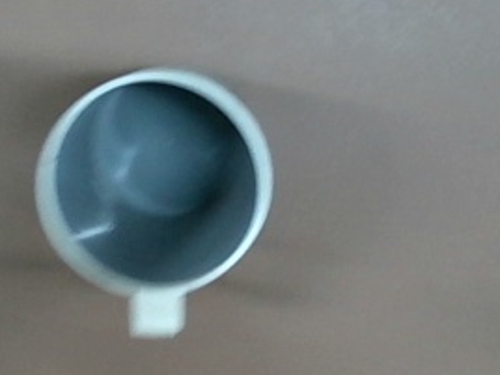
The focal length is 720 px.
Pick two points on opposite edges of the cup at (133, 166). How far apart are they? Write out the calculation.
Actual size ≈ 9.4 cm
Endpoints: (73, 106), (231, 264)
Size in pixels = √((231 - 73)² + (264 - 106)²) = 223 px
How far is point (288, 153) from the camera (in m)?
0.351
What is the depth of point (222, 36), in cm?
34.1
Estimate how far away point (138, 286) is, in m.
0.280
